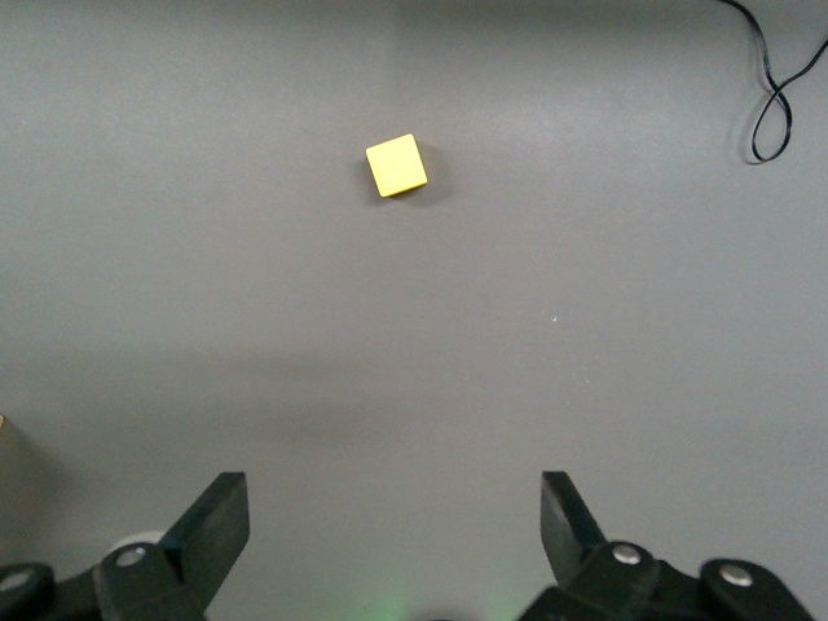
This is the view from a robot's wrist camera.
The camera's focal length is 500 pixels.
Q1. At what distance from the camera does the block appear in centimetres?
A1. around 50.2 cm

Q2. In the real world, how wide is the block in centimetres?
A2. around 4.9 cm

